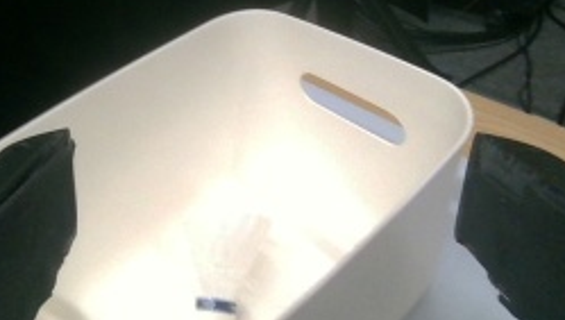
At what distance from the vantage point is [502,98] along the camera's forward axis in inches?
55.22

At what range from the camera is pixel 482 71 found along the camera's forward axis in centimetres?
148.6

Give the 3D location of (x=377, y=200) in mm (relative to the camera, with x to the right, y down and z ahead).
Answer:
(62, 27, 346)

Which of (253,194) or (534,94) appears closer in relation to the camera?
(253,194)

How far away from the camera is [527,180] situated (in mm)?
84

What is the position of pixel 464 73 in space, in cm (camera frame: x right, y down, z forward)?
(51.7, -25.2, 149.5)

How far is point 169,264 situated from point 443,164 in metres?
0.23

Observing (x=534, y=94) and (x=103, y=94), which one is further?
(x=534, y=94)

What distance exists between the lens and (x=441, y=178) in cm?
22.5

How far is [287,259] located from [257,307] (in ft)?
0.14

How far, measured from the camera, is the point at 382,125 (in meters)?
0.45

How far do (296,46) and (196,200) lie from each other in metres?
0.15

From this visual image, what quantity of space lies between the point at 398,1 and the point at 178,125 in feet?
3.98

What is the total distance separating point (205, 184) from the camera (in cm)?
39.3

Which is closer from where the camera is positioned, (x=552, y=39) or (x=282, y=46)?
(x=282, y=46)

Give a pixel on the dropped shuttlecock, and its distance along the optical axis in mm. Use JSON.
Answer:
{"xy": [230, 271], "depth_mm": 357}

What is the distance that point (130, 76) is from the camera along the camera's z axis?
11.75 inches

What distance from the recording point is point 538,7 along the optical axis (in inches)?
63.56
